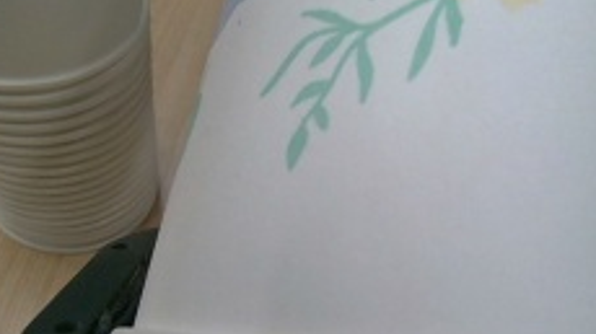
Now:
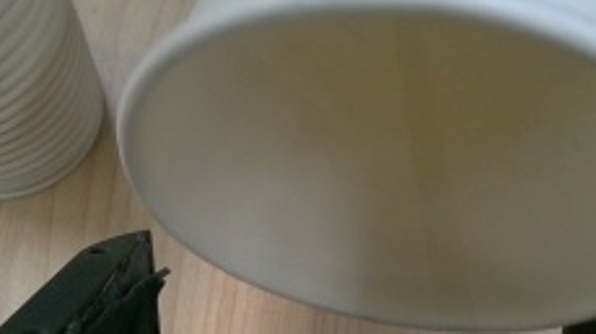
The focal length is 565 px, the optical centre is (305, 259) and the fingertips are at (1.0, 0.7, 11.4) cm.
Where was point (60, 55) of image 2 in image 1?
[139, 140]
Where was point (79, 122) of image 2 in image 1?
[138, 196]
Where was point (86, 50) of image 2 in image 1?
[154, 145]
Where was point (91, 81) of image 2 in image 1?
[152, 169]
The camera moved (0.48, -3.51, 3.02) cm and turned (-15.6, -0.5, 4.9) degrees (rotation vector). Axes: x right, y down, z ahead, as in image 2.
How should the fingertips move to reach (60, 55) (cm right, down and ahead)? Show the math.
In image 1: (139, 140)
Lens distortion: small
With the camera's turn undone = (139, 140) rotated by (15.6, 0.5, -4.9) degrees = (111, -18)
Disparity in y = -18 - 55 = -73 px
Pixels from centre = -18 - 259 = -277 px
Depth = (focal length · move down - pixels from centre · move ahead) / disparity = (565 · (-3.51) - (-277) · 3.02) / (-73) = (-1983.15 - (-836.54)) / (-73) = -1146.61 / (-73) = 15.7 cm
Right of the camera = (x - centre x) · depth / focal length = (60 - 305) · 15.7 / 565 = -6.8 cm
Down from the camera = (y - centre y) · depth / focal length = (55 - 259) · 15.7 / 565 = -5.7 cm
Offset = (right, down, depth) - fingertips = (-6.8, -5.7, 15.7) - (1.0, 0.7, 11.4) = (-7.8, -6.4, 4.3) cm
Between the fingers? no
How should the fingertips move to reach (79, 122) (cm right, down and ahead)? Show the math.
In image 1: (138, 196)
Lens distortion: small
With the camera's turn undone = (138, 196) rotated by (15.6, 0.5, -4.9) degrees = (120, 48)
Disparity in y = 48 - 122 = -74 px
Pixels from centre = 48 - 259 = -211 px
Depth = (focal length · move down - pixels from centre · move ahead) / disparity = (565 · (-3.51) - (-211) · 3.02) / (-74) = (-1983.15 - (-637.22)) / (-74) = -1345.93 / (-74) = 18.2 cm
Right of the camera = (x - centre x) · depth / focal length = (79 - 305) · 18.2 / 565 = -7.3 cm
Down from the camera = (y - centre y) · depth / focal length = (122 - 259) · 18.2 / 565 = -4.4 cm
Offset = (right, down, depth) - fingertips = (-7.3, -4.4, 18.2) - (1.0, 0.7, 11.4) = (-8.3, -5.1, 6.8) cm
Between the fingers? no
